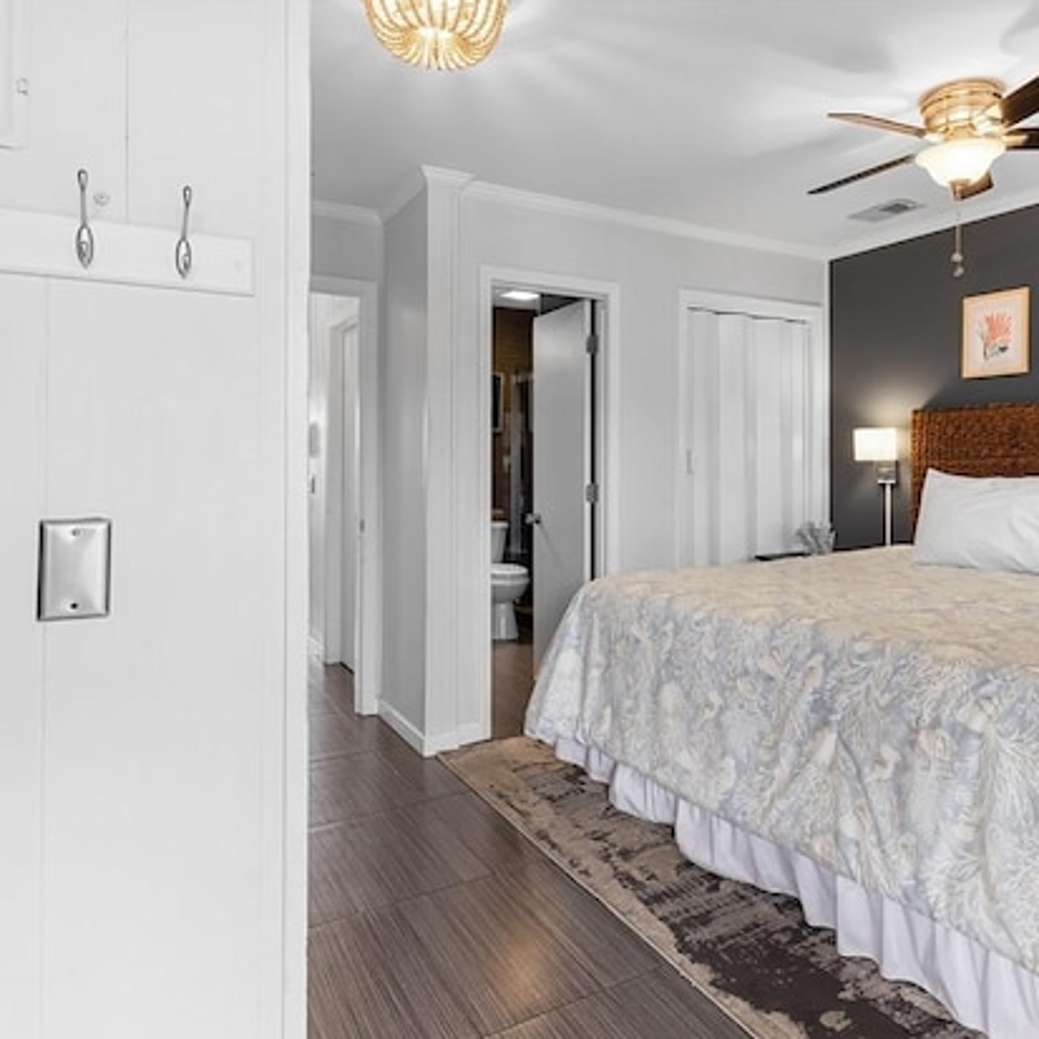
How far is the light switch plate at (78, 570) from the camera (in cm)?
88.8
